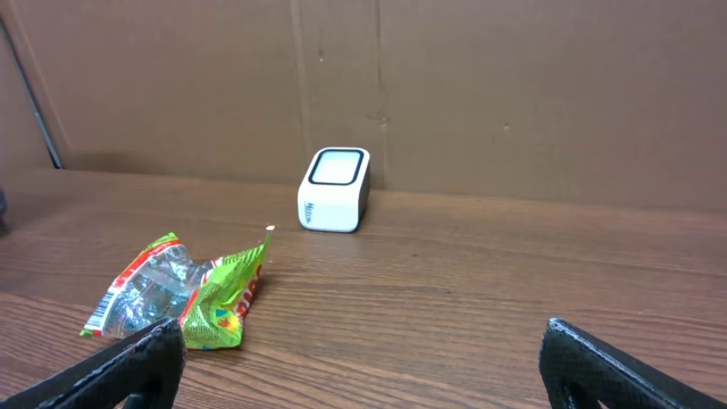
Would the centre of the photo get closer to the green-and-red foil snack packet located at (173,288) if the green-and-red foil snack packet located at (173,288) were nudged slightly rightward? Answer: yes
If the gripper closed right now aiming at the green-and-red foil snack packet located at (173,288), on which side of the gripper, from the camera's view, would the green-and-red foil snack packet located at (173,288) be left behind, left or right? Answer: left
